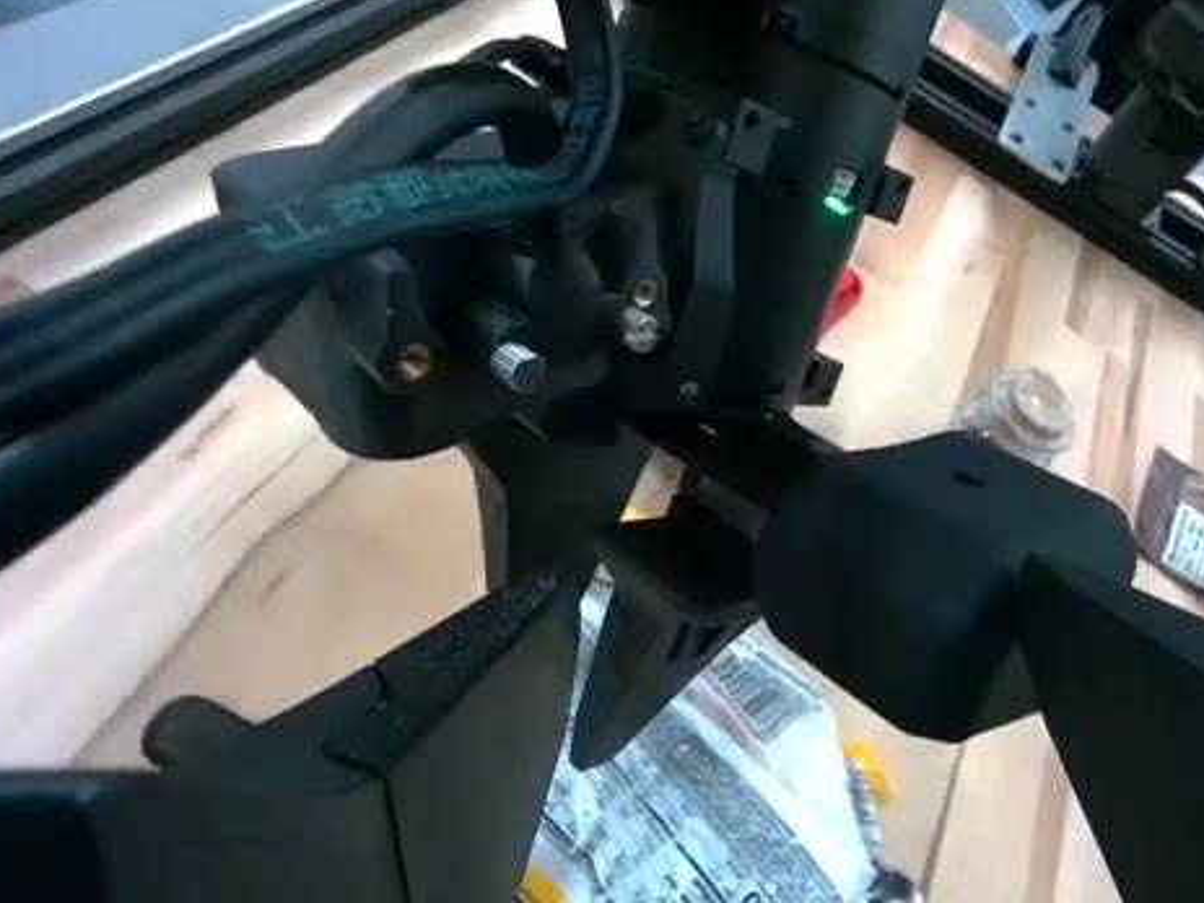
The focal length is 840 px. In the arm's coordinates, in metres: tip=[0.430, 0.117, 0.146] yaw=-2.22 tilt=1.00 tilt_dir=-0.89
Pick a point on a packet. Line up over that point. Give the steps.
Packet: pixel (720, 746)
Where the gripper would land: (781, 613)
Offset right in the image ≈ 0.031 m, ignoring height (the point only appears left of the landing spot because of the viewpoint)
Offset up in the image ≈ 0.014 m, ignoring height (the point only appears below the landing spot because of the viewpoint)
Image right, in the arm's axes = (cos(yaw), sin(yaw)) = (cos(-2.22), sin(-2.22)) = (-0.605, -0.797)
Image up, in the arm's axes = (-sin(yaw), cos(yaw)) = (0.797, -0.605)
Move = offset right × image right + offset up × image up = 0.031 × (-0.605, -0.797) + 0.014 × (0.797, -0.605) = (-0.008, -0.033) m
Target = tip + move = (0.430, 0.117) + (-0.008, -0.033) = (0.422, 0.084) m
Length of the move = √((-0.008)² + (-0.033)²) = 0.034 m
Lined up already (within 0.02 m)? 0.034 ≥ 0.02, so no
